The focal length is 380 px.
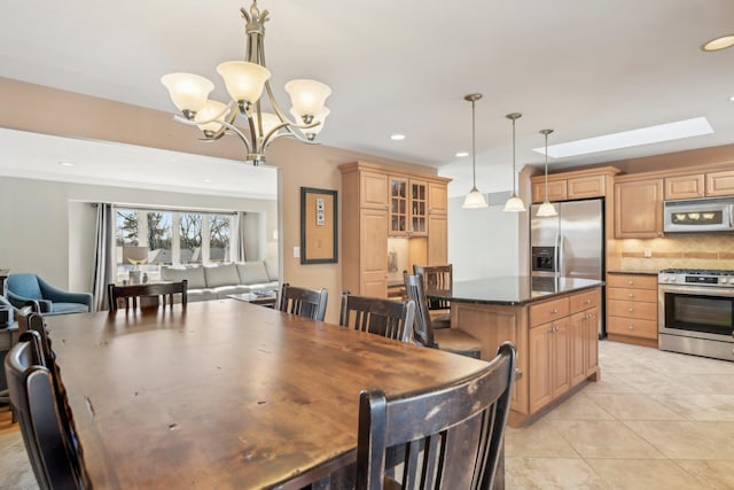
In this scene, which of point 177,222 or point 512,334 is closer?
point 512,334

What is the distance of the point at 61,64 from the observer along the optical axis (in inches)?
92.2

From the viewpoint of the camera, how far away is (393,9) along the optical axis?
1.86 meters

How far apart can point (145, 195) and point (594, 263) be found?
7.59 meters

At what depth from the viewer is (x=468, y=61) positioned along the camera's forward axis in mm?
2393

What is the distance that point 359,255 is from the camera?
4.21m

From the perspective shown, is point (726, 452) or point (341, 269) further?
point (341, 269)

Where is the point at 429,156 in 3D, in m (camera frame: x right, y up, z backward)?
(0.80, 1.13, -4.89)

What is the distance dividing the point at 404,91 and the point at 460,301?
1577mm

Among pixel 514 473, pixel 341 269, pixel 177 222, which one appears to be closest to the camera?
pixel 514 473

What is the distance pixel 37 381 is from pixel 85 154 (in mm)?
5488

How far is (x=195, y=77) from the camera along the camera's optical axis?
1.64 metres

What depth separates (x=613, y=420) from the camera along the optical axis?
2656 millimetres

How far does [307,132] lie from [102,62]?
1.38m

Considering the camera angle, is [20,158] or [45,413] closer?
[45,413]

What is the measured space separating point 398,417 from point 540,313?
2293mm

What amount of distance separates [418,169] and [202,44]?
3509mm

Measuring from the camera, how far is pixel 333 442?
759 mm

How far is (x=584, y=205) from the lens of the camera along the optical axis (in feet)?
16.2

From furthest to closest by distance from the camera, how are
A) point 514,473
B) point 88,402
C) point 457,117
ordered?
point 457,117 → point 514,473 → point 88,402

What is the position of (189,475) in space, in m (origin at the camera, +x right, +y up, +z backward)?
(-0.30, -0.39, -0.64)

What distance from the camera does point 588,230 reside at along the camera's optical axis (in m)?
4.90

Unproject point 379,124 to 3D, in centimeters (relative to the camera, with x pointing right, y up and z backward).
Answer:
(11, 113, -359)
